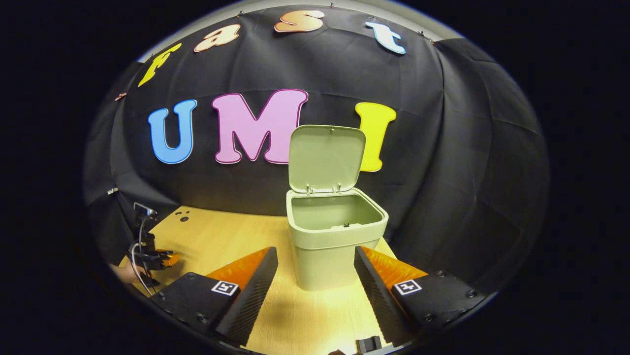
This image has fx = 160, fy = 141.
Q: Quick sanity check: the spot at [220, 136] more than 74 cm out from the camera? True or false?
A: false
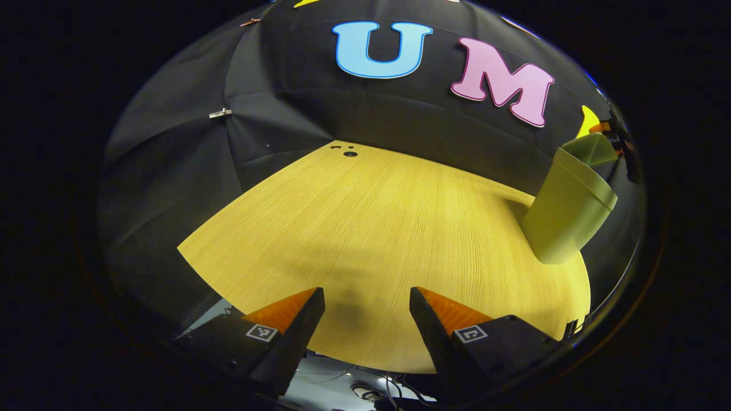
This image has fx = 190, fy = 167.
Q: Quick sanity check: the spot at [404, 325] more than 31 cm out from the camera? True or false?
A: false
